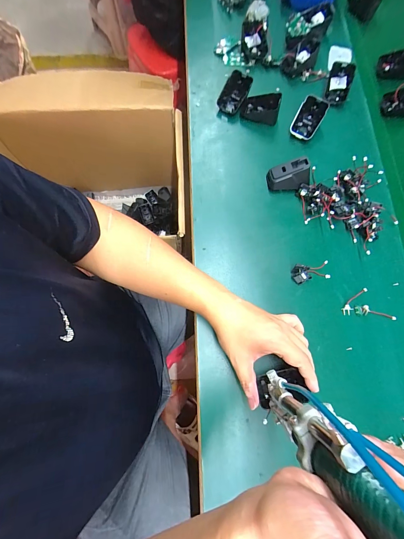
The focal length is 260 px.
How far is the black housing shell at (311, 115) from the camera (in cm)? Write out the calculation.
Endpoints: (319, 98), (297, 139)
Physical size: about 8.5 cm
Size in the image = sqrt((319 - 297)^2 + (139 - 98)^2) = 47 px
Distance from the camera = focal length * physical size / size in the image = 260 * 8.5 / 47 = 47.0 cm
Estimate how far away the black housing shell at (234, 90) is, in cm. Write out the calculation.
Endpoints: (244, 74), (223, 114)
Physical size: about 8.6 cm
Size in the image = sqrt((244 - 223)^2 + (114 - 74)^2) = 45 px
Distance from the camera = focal length * physical size / size in the image = 260 * 8.6 / 45 = 49.7 cm
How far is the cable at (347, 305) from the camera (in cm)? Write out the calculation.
Endpoints: (364, 288), (344, 315)
Physical size: about 5.2 cm
Size in the image = sqrt((364 - 344)^2 + (315 - 288)^2) = 34 px
Distance from the camera = focal length * physical size / size in the image = 260 * 5.2 / 34 = 39.8 cm
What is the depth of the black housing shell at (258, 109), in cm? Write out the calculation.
Endpoints: (240, 109), (279, 109)
Physical size: about 7.3 cm
Size in the image = 279 - 240 = 39 px
Distance from the camera = focal length * physical size / size in the image = 260 * 7.3 / 39 = 48.7 cm
